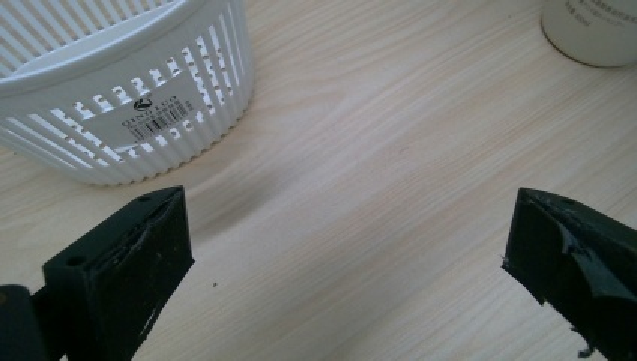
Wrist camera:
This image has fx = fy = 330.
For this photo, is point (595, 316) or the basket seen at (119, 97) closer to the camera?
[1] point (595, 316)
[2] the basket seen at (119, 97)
[1] point (595, 316)
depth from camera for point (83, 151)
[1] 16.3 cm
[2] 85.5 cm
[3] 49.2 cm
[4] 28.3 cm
[1] 16.3 cm
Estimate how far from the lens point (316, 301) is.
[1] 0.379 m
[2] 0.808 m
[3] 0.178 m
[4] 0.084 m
[3] 0.178 m
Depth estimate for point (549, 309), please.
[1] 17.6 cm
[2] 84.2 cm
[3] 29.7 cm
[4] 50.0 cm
[1] 17.6 cm
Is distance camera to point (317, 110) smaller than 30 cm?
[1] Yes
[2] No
[1] Yes
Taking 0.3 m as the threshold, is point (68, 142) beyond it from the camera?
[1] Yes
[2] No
[2] No
